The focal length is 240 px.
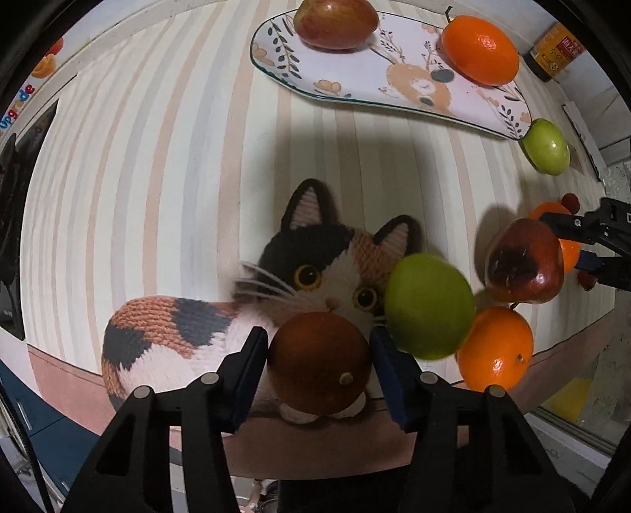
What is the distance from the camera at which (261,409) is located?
0.145 meters

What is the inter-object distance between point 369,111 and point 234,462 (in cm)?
30.0

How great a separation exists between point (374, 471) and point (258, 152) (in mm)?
267

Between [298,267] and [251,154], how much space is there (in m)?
0.086

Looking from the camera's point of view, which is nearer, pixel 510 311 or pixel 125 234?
pixel 510 311

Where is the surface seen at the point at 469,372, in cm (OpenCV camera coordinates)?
(9.8, 6.7, 12.3)

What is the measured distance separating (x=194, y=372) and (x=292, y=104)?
0.209 metres

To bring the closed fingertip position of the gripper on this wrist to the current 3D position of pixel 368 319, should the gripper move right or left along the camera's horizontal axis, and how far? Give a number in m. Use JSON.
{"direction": "right", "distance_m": 0.033}

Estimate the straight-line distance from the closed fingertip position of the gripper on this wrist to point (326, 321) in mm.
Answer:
25

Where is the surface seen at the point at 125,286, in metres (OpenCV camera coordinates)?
(-0.147, 0.014, 0.143)

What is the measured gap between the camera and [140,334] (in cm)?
14.2

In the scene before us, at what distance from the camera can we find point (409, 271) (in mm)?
118

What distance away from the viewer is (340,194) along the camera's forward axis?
15.2 cm

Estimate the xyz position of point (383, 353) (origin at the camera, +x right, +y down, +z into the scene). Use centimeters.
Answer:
(2.8, 3.6, 9.6)

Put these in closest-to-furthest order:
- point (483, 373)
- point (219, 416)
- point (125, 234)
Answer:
point (219, 416)
point (483, 373)
point (125, 234)

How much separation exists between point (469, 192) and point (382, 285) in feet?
0.348

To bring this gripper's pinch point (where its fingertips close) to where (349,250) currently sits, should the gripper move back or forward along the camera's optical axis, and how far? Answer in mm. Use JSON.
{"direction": "forward", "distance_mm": 21}

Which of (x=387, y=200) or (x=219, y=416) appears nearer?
(x=219, y=416)

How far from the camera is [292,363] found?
10.0 centimetres

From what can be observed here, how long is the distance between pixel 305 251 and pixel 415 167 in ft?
0.330

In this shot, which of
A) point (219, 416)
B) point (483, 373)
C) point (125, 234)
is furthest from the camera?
point (125, 234)

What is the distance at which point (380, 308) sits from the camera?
15.1 cm

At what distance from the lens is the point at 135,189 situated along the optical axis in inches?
5.72

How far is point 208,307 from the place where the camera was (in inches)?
5.74

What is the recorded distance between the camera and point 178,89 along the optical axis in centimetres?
14.9

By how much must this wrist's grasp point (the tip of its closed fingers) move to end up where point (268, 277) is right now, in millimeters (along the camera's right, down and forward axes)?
(-30, -29, 18)
